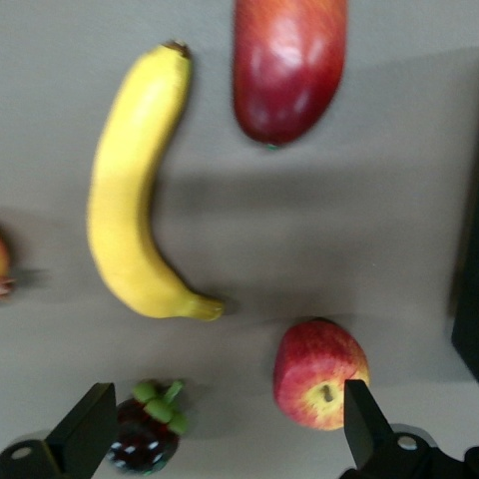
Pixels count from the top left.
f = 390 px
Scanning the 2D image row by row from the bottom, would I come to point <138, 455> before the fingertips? Yes
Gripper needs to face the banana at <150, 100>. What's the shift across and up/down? Left 51 mm and up 139 mm
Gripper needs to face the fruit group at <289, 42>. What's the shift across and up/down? Right 27 mm and up 161 mm
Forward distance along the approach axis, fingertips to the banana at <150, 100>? 70 mm
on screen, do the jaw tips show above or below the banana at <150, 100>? Below
